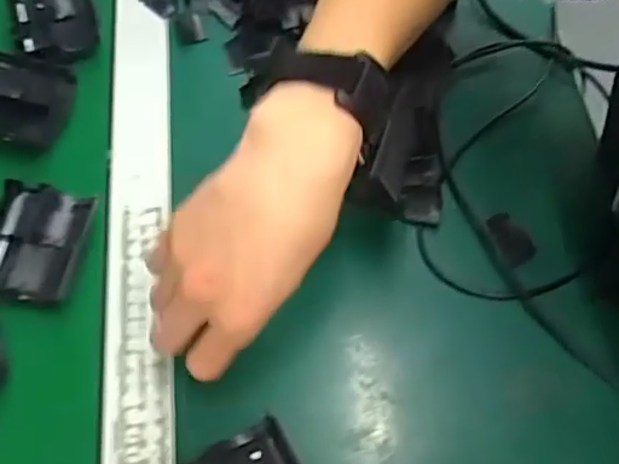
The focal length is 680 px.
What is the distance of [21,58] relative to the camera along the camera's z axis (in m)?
0.49

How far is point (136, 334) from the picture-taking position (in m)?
0.42

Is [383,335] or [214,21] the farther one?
[214,21]

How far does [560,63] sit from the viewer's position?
1.613 ft

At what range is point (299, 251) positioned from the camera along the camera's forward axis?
34.3cm

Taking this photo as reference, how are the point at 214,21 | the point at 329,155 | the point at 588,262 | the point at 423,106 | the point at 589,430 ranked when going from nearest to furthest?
the point at 329,155 → the point at 589,430 → the point at 588,262 → the point at 423,106 → the point at 214,21

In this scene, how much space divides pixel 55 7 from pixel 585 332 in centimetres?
45.7

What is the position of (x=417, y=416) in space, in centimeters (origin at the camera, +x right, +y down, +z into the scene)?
(6.3, 10.7, 39.8)

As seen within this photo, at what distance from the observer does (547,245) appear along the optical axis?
43.5 centimetres

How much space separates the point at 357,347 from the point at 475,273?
0.09 metres

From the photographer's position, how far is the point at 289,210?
33.7 cm

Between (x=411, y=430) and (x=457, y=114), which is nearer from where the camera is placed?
(x=411, y=430)

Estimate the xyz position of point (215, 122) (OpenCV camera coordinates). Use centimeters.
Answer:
(-8.0, -9.3, 57.3)

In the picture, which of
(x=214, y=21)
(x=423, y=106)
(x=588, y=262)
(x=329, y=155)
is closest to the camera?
(x=329, y=155)

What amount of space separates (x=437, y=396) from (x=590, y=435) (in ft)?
0.28

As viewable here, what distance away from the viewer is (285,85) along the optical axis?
34.2 centimetres

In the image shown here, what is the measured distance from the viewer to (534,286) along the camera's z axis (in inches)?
16.74

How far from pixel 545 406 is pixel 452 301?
0.08 metres

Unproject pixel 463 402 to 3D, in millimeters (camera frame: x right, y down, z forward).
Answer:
(90, 100, 402)

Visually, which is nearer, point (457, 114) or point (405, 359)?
point (405, 359)

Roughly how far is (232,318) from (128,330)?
10.9 cm

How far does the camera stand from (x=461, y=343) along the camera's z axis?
1.365ft

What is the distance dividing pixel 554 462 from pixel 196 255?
0.752ft
